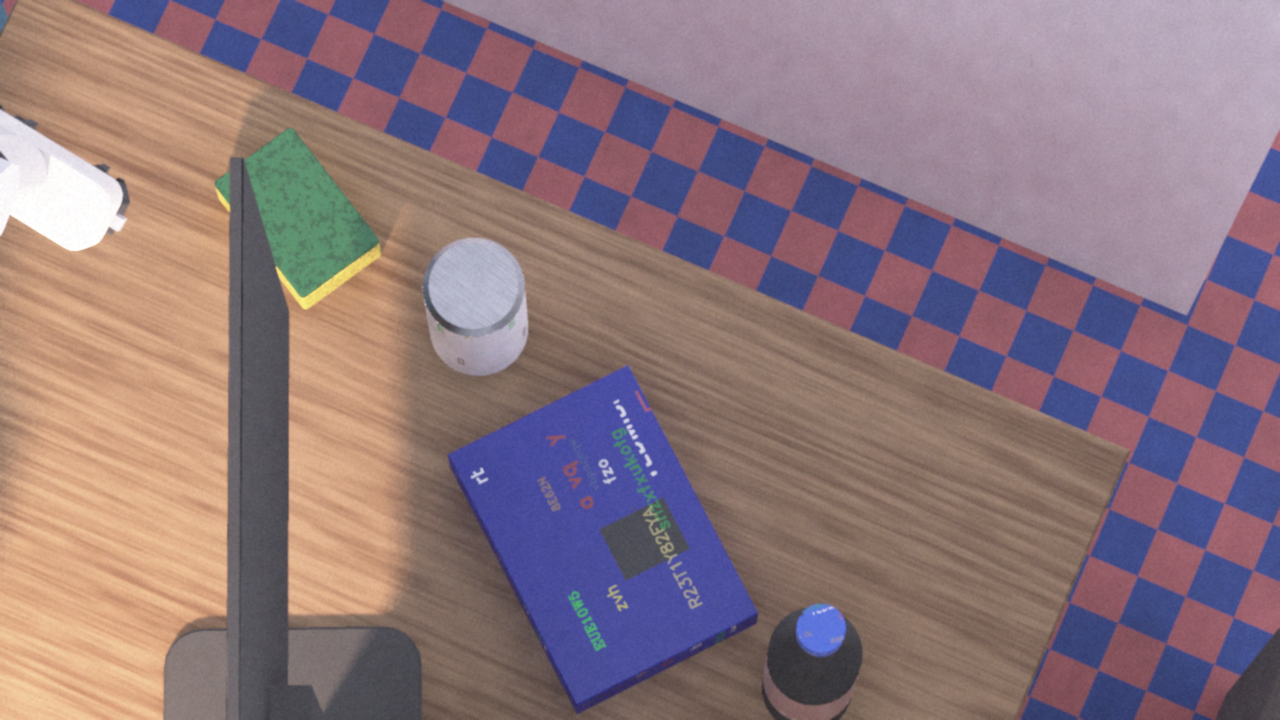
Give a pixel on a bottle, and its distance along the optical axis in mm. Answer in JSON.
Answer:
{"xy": [811, 665], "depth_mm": 2884}

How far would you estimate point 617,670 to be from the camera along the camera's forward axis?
9.931 ft

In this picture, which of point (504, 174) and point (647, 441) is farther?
point (504, 174)

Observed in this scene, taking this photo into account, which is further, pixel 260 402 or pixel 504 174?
pixel 504 174

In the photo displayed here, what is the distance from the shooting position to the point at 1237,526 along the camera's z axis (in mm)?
3799

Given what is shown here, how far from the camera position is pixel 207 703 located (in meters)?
3.051

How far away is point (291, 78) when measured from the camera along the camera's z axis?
388.3 cm

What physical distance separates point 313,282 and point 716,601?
0.344 meters

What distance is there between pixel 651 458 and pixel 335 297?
0.810ft

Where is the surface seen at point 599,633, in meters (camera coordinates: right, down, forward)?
(-0.026, 0.179, 3.032)

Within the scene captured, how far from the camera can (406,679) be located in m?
3.055

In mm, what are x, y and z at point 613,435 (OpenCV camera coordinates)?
(-18, 50, 3063)

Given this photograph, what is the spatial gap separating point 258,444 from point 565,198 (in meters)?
1.150

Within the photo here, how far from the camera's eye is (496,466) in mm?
3058

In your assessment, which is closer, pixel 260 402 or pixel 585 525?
pixel 260 402

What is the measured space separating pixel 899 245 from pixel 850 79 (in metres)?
0.269

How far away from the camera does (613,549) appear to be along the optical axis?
9.990 ft

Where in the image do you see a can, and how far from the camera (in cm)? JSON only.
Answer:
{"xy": [476, 306], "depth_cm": 299.8}

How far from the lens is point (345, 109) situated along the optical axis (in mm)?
3877
